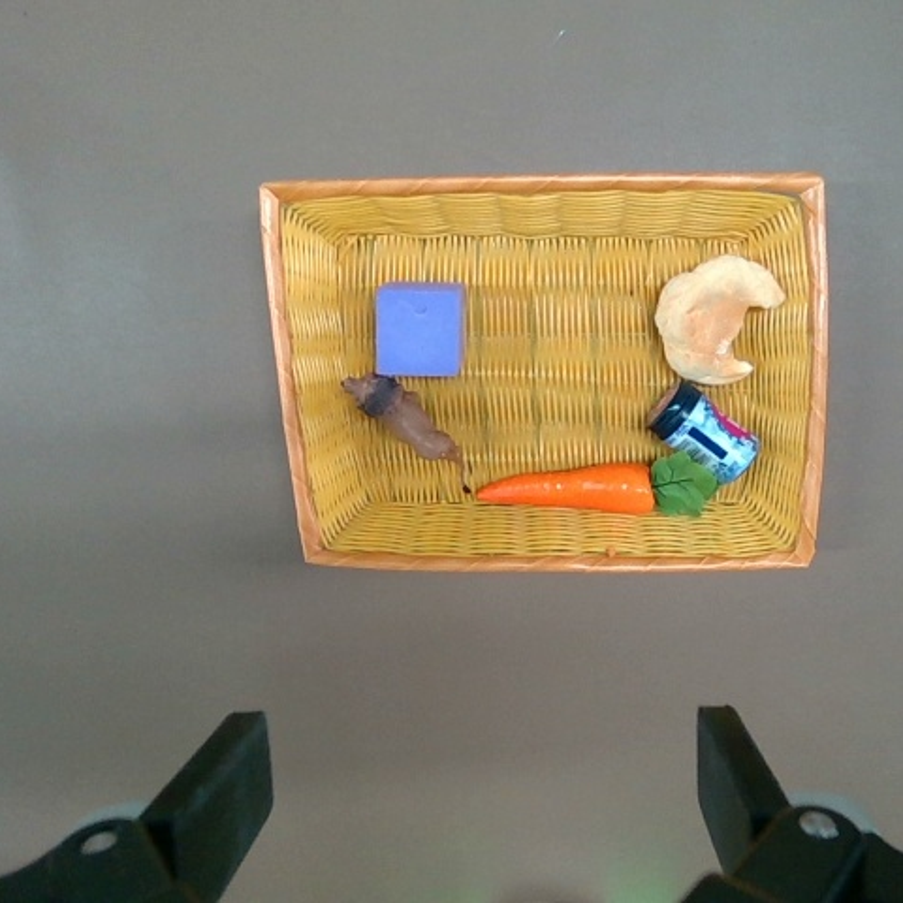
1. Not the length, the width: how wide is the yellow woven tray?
Roughly 388 mm.
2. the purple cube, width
Roughly 63 mm.
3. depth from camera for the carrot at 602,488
Roughly 568 mm.
